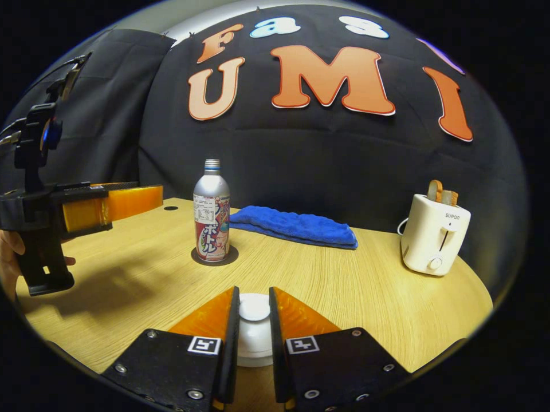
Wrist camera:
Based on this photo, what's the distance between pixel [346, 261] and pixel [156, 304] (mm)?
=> Just about 364 mm.
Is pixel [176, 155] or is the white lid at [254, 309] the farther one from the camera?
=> The farther one is pixel [176, 155].
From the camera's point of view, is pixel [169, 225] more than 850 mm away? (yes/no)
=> No
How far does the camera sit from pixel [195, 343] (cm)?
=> Maybe 5.7 cm.
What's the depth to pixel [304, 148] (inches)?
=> Pixel [304, 148] sits about 20.4 in away.
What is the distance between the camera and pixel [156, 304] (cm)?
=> It's 17.7 cm away.
